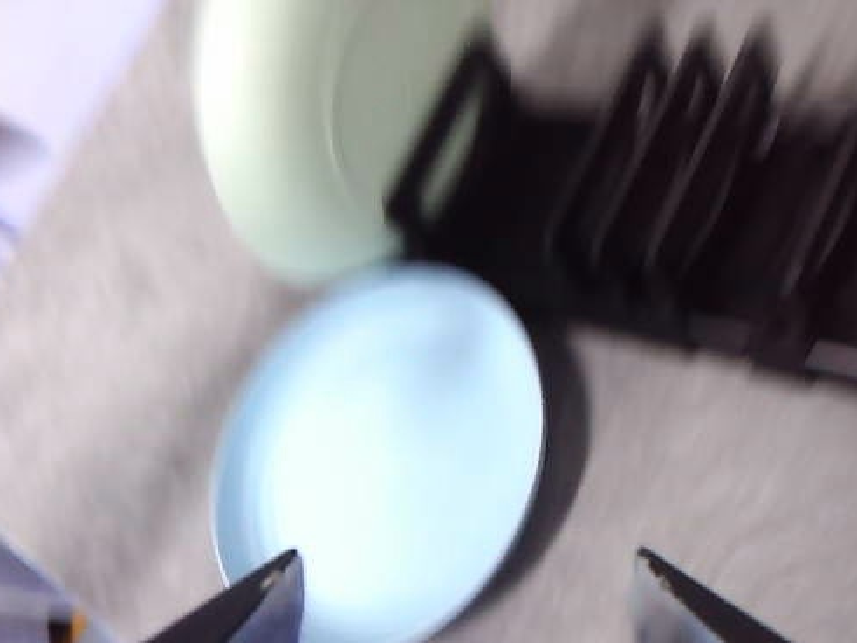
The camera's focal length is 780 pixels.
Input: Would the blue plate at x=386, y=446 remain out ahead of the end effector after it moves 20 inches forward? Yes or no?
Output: No
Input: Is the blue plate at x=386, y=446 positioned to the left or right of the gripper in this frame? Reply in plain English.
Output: With the gripper as reference, the blue plate at x=386, y=446 sits to the left.
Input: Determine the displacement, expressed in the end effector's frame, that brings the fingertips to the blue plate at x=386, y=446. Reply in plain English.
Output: In the end effector's own frame, reaching the blue plate at x=386, y=446 takes a move of 1.7 inches to the left, 3.7 inches down and 10.7 inches forward.
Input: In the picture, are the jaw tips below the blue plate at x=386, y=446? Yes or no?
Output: Yes.
